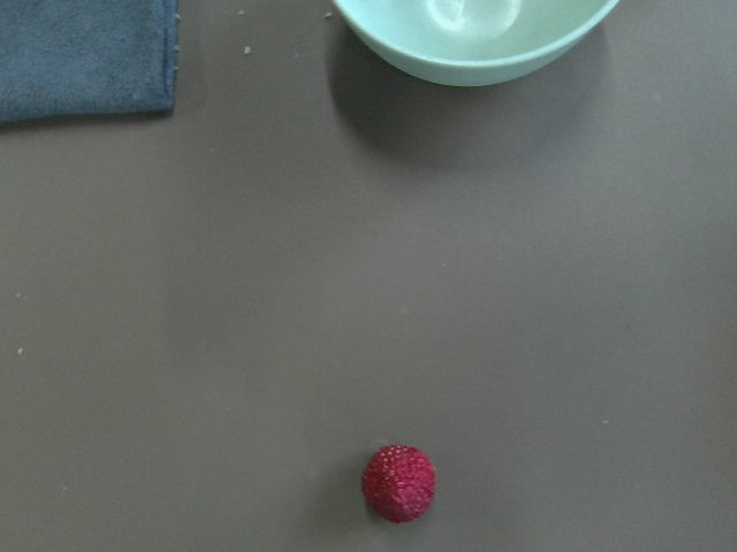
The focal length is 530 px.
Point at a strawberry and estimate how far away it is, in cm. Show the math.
Pixel: (400, 483)
Endpoints: (362, 483), (435, 483)
Size in the image = 435 - 362 = 73 px
True size ≈ 3.2 cm
Distance = focal length · true size / size in the image = 530 · 3.2 / 73 = 23.2 cm
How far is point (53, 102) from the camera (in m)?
0.277
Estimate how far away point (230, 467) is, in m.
0.254
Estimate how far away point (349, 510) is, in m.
0.245
